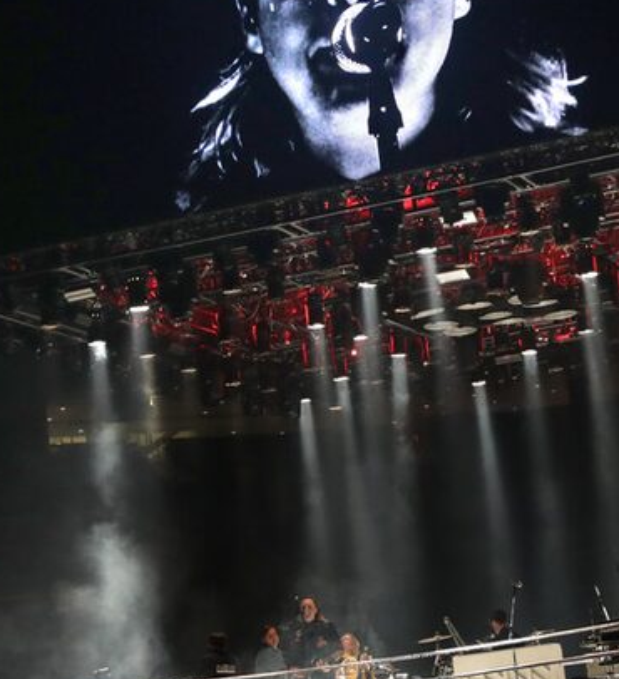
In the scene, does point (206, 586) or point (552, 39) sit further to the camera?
point (206, 586)

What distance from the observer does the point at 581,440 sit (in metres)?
21.4

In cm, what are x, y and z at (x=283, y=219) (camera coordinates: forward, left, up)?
(1243, 17, 80)

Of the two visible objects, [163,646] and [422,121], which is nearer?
[422,121]

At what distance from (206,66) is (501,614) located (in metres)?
6.18

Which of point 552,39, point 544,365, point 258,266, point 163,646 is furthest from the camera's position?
point 163,646

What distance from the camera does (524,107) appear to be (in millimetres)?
11342

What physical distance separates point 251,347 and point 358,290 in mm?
1493

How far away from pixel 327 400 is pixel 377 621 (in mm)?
4727

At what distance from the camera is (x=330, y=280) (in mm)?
14975

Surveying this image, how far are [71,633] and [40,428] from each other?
274 cm

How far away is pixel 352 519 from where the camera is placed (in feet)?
73.0

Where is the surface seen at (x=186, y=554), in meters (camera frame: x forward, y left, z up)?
(22.57, 1.51, -2.64)

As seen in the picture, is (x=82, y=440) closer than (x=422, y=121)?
No

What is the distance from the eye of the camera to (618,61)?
11.2m

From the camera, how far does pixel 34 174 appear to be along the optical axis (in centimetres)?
1268

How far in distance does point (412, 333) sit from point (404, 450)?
486 centimetres

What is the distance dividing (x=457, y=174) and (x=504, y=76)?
777 mm

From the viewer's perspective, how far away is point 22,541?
76.5 ft

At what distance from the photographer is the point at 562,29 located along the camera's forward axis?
11326 mm

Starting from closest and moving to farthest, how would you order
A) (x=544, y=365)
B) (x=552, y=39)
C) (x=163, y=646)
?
(x=552, y=39)
(x=544, y=365)
(x=163, y=646)

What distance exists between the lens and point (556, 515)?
21.5 metres

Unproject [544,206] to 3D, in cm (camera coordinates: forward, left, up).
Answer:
(1299, -166, 94)
